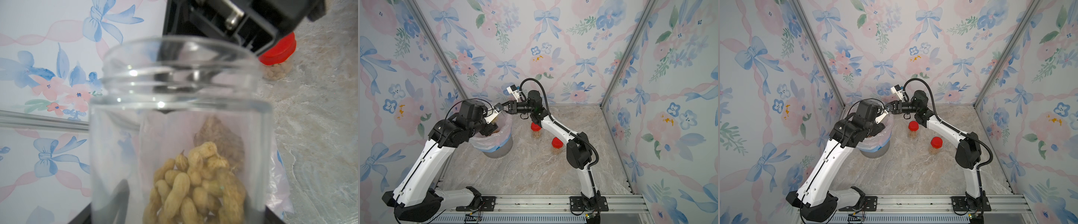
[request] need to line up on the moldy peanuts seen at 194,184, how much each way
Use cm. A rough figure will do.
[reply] right by 1 cm / up by 1 cm
